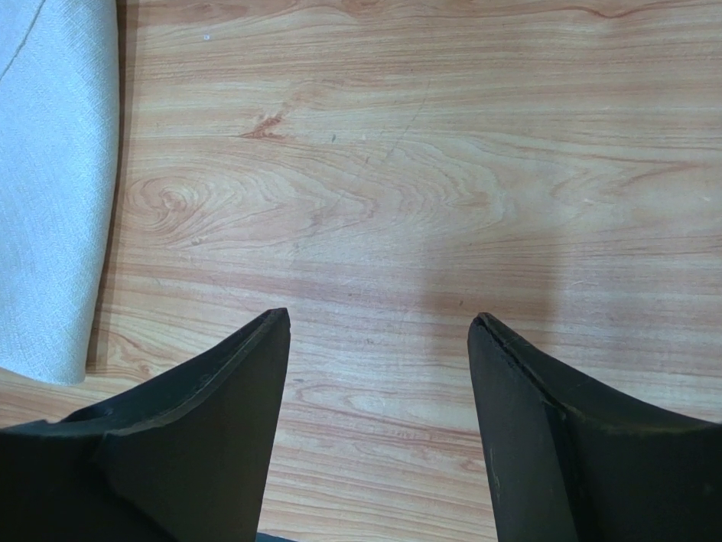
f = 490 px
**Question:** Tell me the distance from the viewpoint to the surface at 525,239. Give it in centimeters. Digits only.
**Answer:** 20.8

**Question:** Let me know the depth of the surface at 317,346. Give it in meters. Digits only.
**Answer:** 0.239

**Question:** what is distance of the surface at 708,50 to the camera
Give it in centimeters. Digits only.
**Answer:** 18.5

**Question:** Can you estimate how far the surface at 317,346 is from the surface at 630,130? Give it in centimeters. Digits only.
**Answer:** 16.6

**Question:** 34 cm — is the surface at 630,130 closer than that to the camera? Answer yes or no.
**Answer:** Yes

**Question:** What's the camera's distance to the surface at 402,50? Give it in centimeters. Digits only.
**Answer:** 22.3

